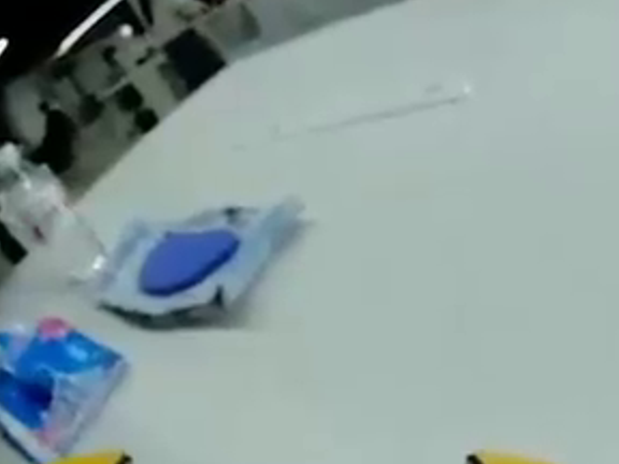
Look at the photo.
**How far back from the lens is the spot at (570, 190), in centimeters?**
23.4 centimeters

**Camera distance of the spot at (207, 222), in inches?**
15.9 inches

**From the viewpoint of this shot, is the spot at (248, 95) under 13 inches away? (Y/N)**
N

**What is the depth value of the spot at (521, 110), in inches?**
12.8 inches

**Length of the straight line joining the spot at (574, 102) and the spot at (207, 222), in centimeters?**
33.0 centimeters

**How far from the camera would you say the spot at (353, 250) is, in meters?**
0.288 meters

